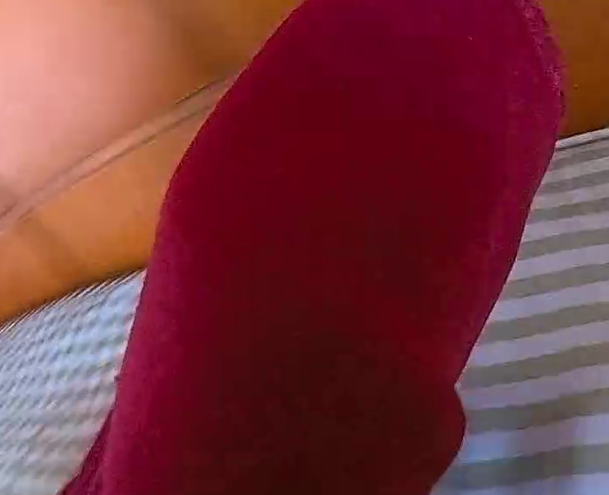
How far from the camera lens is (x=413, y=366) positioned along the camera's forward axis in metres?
0.081

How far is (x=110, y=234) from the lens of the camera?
65.5 centimetres

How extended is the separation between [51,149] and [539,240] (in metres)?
0.556

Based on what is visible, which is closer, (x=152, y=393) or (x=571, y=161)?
(x=152, y=393)

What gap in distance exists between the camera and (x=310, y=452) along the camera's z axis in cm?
7.0

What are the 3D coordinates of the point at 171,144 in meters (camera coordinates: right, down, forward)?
(-0.139, -0.113, 0.556)

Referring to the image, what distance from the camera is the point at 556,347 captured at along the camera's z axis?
221 mm

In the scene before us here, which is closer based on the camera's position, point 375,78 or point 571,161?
point 375,78

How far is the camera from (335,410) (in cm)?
7.3

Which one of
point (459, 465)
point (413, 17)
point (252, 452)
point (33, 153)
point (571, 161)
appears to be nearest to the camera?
point (252, 452)

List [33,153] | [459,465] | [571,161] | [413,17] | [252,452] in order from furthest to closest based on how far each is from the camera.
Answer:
[33,153] → [571,161] → [459,465] → [413,17] → [252,452]

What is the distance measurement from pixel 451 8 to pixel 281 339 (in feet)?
0.221

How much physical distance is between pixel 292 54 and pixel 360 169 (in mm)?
24

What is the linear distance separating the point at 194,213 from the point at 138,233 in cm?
59.2

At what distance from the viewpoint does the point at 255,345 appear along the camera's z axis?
0.074 m

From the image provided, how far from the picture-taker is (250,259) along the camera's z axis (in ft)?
0.253

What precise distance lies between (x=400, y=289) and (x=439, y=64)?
0.040m

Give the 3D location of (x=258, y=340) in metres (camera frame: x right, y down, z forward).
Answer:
(-0.006, 0.013, 0.074)

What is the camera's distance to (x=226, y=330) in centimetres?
7.4

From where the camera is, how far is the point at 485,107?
3.56 inches

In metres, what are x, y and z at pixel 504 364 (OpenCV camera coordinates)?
(0.092, 0.050, 0.229)

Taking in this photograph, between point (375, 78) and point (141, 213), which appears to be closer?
point (375, 78)

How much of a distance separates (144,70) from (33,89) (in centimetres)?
15.7
